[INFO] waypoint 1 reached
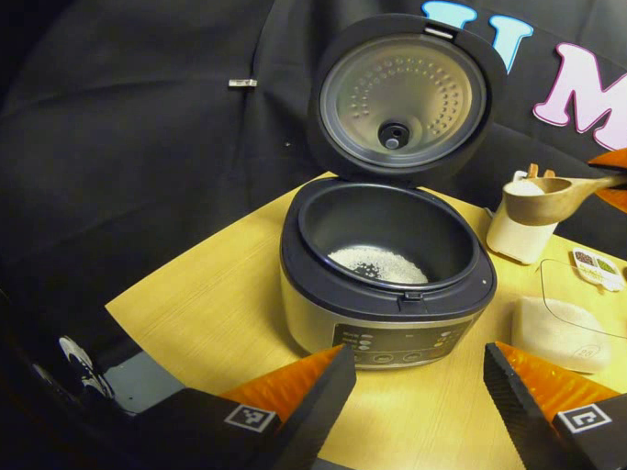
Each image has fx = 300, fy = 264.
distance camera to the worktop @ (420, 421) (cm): 24.7
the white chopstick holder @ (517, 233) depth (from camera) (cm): 48.1
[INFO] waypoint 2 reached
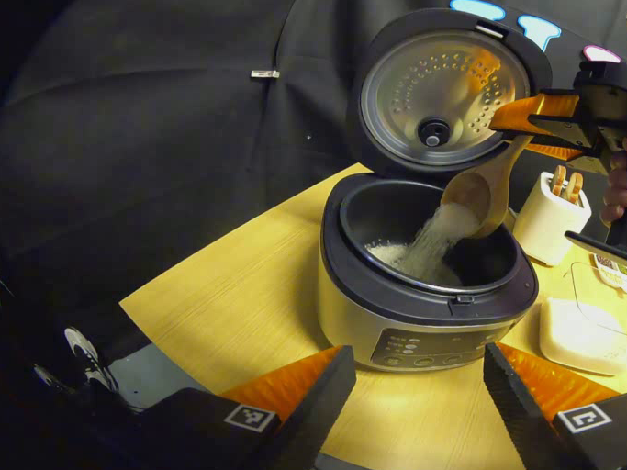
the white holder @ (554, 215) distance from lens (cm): 41.6
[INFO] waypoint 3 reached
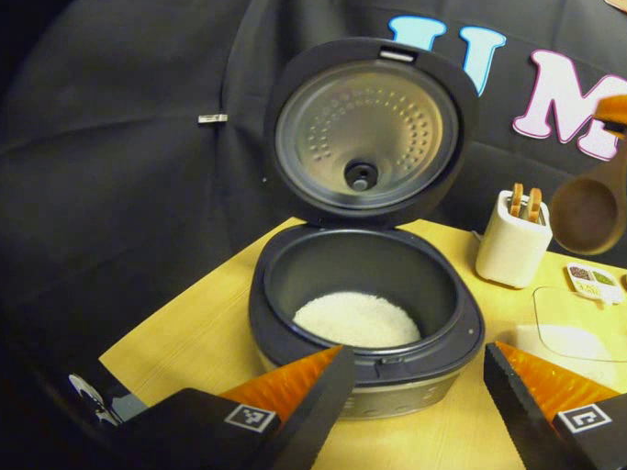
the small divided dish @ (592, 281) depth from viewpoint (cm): 45.6
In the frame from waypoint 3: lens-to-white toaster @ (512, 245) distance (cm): 45.2
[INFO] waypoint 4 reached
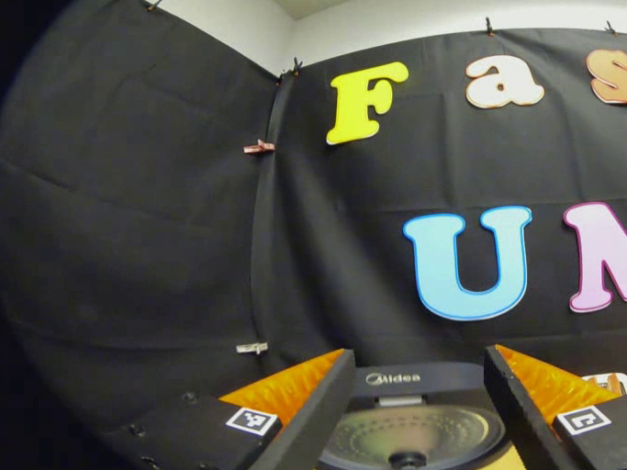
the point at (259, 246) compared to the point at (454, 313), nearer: point at (454, 313)
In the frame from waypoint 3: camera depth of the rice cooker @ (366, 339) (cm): 33.8
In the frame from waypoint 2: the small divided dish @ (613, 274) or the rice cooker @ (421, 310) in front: rice cooker
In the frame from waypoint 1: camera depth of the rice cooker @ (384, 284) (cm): 23.5
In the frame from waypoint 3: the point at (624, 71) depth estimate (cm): 32.3
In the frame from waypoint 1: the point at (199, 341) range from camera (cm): 32.5
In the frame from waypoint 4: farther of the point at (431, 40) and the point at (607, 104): point at (431, 40)
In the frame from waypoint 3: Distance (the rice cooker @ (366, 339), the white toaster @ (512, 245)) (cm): 34.9
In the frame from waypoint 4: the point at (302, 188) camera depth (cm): 90.2
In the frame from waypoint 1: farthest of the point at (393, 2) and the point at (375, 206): point at (393, 2)
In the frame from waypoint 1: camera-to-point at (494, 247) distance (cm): 53.2
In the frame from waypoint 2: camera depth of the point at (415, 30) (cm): 20.7
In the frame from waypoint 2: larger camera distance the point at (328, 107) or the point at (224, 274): point at (328, 107)
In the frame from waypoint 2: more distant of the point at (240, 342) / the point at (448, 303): point at (240, 342)
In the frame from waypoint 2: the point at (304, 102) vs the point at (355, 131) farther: point at (304, 102)
